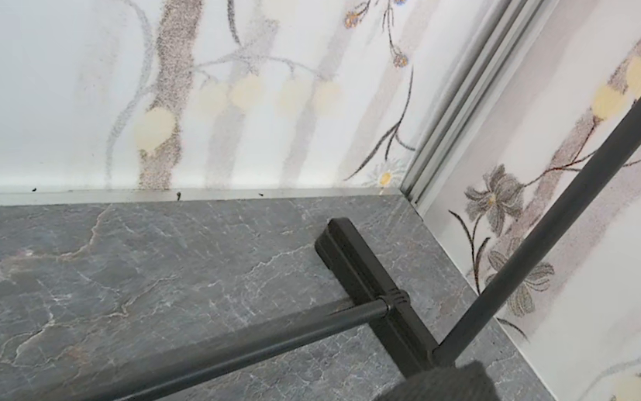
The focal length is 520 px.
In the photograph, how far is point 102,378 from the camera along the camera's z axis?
1.287 ft

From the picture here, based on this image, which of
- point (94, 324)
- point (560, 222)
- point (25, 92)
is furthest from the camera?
point (25, 92)

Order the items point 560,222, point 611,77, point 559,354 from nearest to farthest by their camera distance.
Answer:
point 560,222 → point 611,77 → point 559,354

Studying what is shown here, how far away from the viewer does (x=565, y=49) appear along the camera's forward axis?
0.61m

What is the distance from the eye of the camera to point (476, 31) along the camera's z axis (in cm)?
66.1

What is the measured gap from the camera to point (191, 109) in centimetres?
54.5

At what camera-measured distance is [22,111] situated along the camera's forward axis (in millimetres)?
477

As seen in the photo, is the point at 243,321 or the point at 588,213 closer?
the point at 243,321

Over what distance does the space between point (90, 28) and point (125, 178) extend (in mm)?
138

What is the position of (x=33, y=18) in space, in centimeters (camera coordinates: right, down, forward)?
(-19.8, -12.0, 44.3)

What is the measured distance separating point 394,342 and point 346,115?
270 mm

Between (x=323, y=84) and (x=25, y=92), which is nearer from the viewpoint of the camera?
(x=25, y=92)

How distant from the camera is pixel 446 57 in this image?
66.4 cm

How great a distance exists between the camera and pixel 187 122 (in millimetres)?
551

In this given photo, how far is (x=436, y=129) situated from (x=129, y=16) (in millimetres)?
418

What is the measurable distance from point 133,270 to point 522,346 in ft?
1.60

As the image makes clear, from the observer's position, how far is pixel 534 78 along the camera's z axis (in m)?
0.64

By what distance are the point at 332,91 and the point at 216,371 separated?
32.6 cm

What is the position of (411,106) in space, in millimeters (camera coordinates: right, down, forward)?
(125, -115, 693)

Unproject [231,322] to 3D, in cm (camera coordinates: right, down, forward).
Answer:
(-7.2, 10.0, 46.9)

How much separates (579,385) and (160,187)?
0.54m

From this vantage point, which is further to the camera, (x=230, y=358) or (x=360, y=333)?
(x=360, y=333)

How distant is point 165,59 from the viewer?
50.4 centimetres
